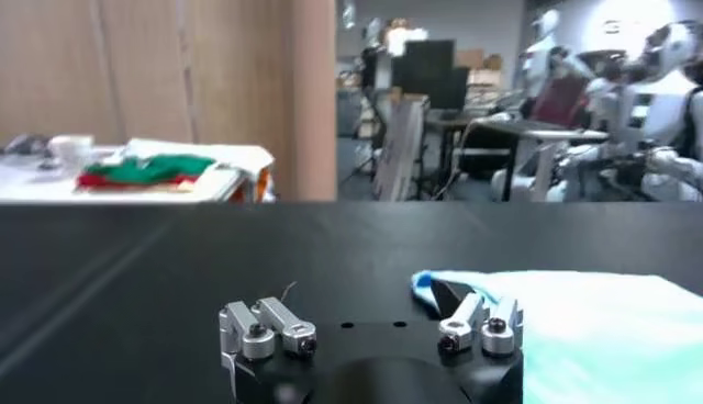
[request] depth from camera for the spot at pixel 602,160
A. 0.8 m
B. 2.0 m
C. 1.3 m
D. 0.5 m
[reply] B
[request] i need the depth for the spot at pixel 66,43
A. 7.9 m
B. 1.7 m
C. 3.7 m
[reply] B
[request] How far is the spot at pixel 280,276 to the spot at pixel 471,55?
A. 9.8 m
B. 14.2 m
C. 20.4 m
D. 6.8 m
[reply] D
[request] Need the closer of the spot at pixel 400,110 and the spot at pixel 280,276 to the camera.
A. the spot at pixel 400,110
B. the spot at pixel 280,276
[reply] B
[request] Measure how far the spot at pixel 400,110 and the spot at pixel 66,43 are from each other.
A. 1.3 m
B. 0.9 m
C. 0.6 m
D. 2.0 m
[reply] D
